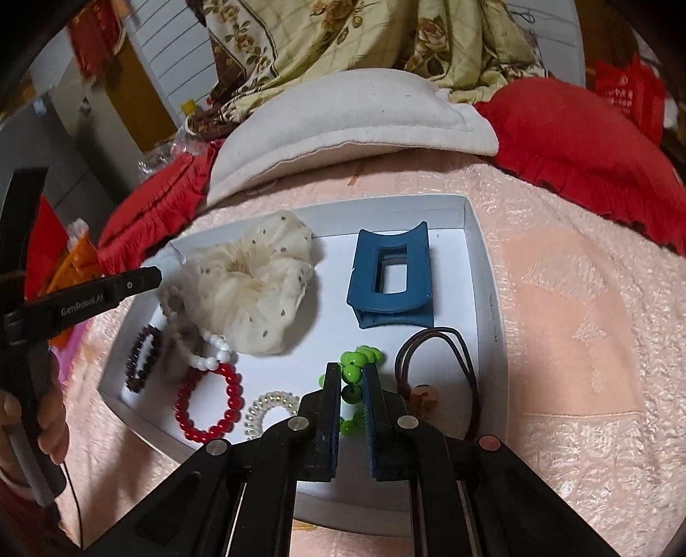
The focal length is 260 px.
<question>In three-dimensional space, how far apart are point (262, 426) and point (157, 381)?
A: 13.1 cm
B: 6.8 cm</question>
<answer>A</answer>
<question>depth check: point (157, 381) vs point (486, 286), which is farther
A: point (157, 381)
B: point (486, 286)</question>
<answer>A</answer>
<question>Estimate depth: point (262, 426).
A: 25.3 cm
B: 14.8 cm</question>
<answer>B</answer>
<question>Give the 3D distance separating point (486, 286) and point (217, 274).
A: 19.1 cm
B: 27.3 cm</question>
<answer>A</answer>
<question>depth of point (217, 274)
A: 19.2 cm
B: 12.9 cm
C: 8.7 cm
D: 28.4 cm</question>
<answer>A</answer>
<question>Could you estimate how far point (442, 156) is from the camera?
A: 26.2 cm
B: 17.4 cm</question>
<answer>A</answer>
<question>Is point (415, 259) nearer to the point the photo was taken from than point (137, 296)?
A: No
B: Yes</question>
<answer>B</answer>
